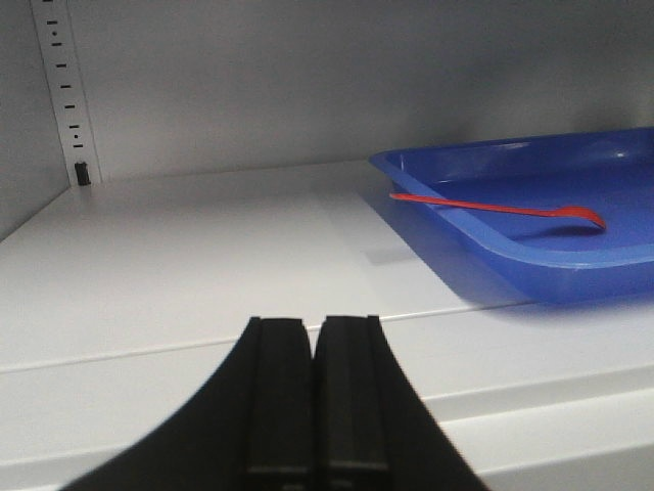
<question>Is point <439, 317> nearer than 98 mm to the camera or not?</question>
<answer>No.</answer>
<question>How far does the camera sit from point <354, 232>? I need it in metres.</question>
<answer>0.337</answer>
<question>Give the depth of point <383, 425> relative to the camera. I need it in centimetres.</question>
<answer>7.8</answer>
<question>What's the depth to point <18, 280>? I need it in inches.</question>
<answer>11.5</answer>
